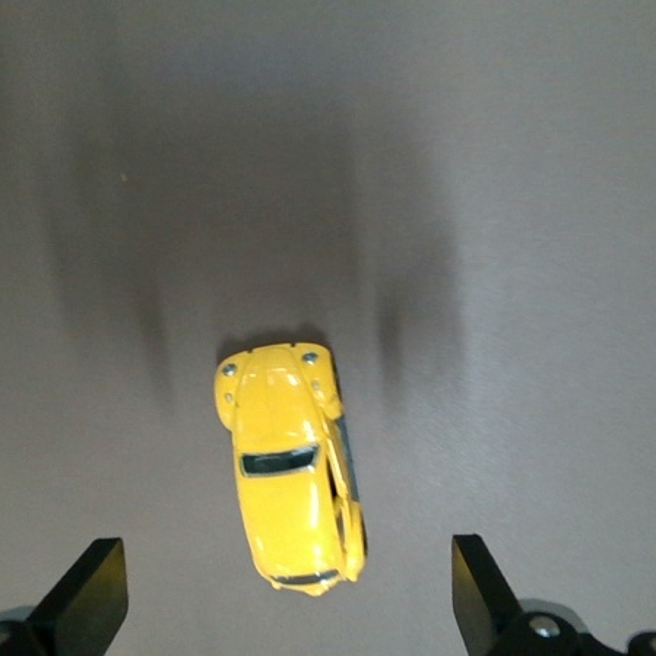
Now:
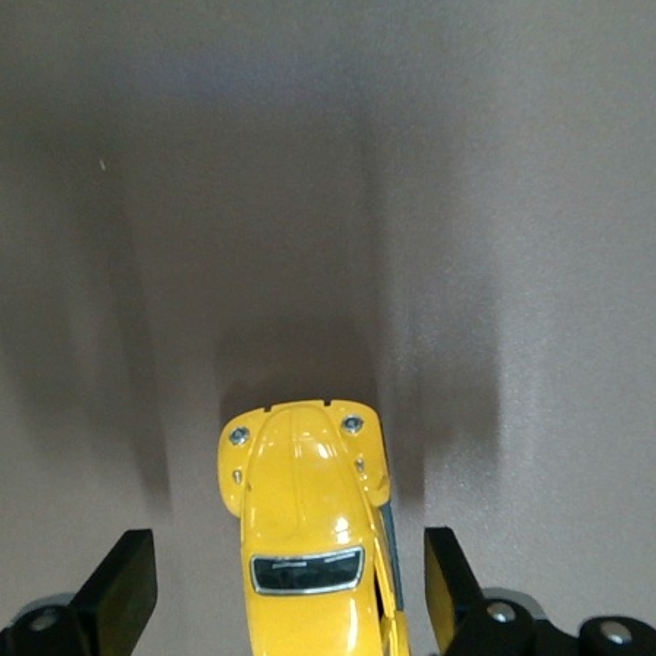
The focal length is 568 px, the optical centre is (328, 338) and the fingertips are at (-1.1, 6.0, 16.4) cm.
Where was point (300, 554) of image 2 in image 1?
[274, 450]
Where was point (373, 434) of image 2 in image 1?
[325, 364]
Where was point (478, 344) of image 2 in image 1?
[432, 296]
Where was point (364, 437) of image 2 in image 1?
[319, 366]
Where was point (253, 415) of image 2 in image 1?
[239, 356]
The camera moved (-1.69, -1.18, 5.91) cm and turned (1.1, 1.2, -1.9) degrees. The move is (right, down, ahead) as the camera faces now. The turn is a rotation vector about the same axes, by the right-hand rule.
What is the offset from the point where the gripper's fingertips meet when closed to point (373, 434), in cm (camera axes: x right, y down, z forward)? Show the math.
In image 1: (325, 364)
Lens distortion: small
Corrected for the turn = (325, 364) rotated by (-1.1, -1.2, 1.9) degrees = (312, 375)
Shift in x = 312 - 373 = -61 px
Pixels from centre = 312 - 328 = -16 px
Depth = (focal length * move right - pixels from centre * move ahead) / shift = (568 * (-1.69) - (-16) * 5.91) / (-61) = (-959.92 - (-94.56)) / (-61) = -865.36 / (-61) = 14.2 cm
Right of the camera = (x - centre x) * depth / focal length = (373 - 328) * 14.2 / 568 = 1.1 cm
Down from the camera = (y - centre y) * depth / focal length = (434 - 338) * 14.2 / 568 = 2.4 cm
Offset = (right, down, depth) - fingertips = (1.1, 2.4, 14.2) - (-1.1, 6.0, 16.4) = (2.2, -3.6, -2.2) cm
Between the fingers? no
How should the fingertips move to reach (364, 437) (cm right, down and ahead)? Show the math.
In image 1: (319, 366)
Lens distortion: small
Corrected for the turn = (319, 366) rotated by (-1.1, -1.2, 1.9) degrees = (306, 376)
Shift in y = 376 - 437 = -61 px
Pixels from centre = 376 - 338 = 38 px
Depth = (focal length * move down - pixels from centre * move ahead) / shift = (568 * (-1.18) - 38 * 5.91) / (-61) = (-670.24 - 224.58) / (-61) = -894.82 / (-61) = 14.7 cm
Right of the camera = (x - centre x) * depth / focal length = (364 - 328) * 14.7 / 568 = 0.9 cm
Down from the camera = (y - centre y) * depth / focal length = (437 - 338) * 14.7 / 568 = 2.6 cm
Offset = (right, down, depth) - fingertips = (0.9, 2.6, 14.7) - (-1.1, 6.0, 16.4) = (2.0, -3.4, -1.7) cm
Between the fingers? no
